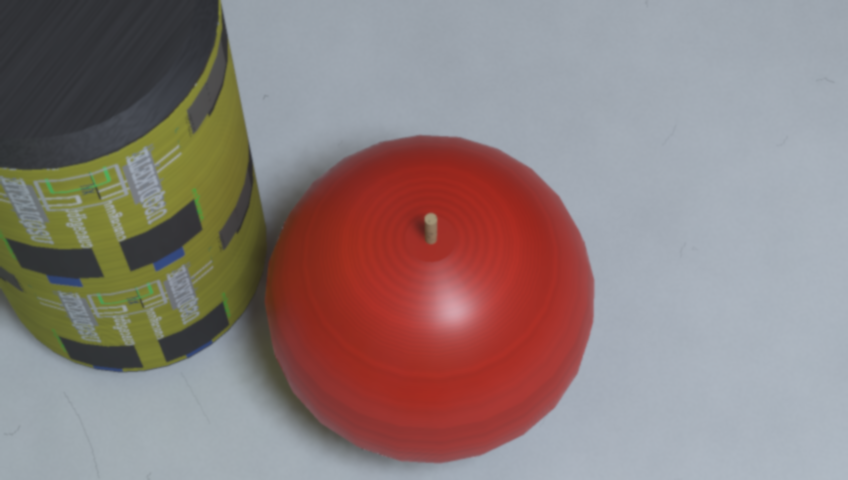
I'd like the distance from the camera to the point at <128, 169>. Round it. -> 13 in
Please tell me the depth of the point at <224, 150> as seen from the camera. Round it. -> 14 in
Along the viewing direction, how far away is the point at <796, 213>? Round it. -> 18 in
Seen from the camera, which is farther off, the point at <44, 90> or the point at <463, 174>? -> The point at <463, 174>
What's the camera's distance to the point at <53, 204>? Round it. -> 13 in
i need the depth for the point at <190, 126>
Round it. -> 13 in
